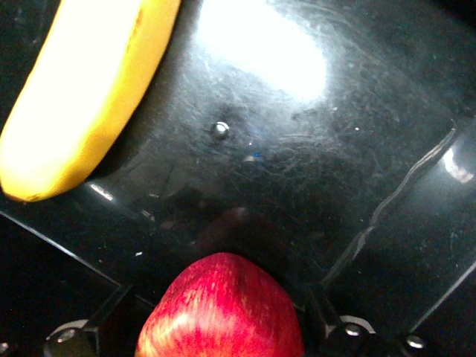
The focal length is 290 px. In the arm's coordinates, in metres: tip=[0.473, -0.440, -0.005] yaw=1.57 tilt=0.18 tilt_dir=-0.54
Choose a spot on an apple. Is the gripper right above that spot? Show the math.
Apple: pixel (224, 309)
Going straight down, the gripper lands at: (223, 286)
Offset right in the picture ≈ 0.009 m
Offset up in the picture ≈ 0.026 m (measured in the arm's xy plane; from this camera angle, the point appears below the landing spot)
Picture right, in the arm's axes = (cos(yaw), sin(yaw)) = (cos(1.57), sin(1.57)) = (0.001, 1.000)
Picture up, in the arm's axes = (-sin(yaw), cos(yaw)) = (-1.000, 0.001)
Move = offset right × picture right + offset up × picture up = 0.009 × (0.001, 1.000) + 0.026 × (-1.000, 0.001) = (-0.026, 0.009) m
Goal = tip + move = (0.473, -0.440) + (-0.026, 0.009) = (0.447, -0.431) m
Length of the move = √((-0.026)² + 0.009²) = 0.028 m
Lined up (within 0.02 m)? 0.028 ≥ 0.02, so no
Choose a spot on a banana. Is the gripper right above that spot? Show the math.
Banana: pixel (103, 50)
Going straight down, the gripper lands at: (223, 286)
Offset right in the picture ≈ -0.038 m
Offset up in the picture ≈ 0.124 m
Picture right, in the arm's axes = (cos(yaw), sin(yaw)) = (cos(1.57), sin(1.57)) = (0.001, 1.000)
Picture up, in the arm's axes = (-sin(yaw), cos(yaw)) = (-1.000, 0.001)
Move = offset right × picture right + offset up × picture up = -0.038 × (0.001, 1.000) + 0.124 × (-1.000, 0.001) = (-0.124, -0.038) m
Goal = tip + move = (0.473, -0.440) + (-0.124, -0.038) = (0.349, -0.478) m
Length of the move = √((-0.124)² + (-0.038)²) = 0.130 m
Lined up (within 0.02 m)? 0.130 ≥ 0.02, so no
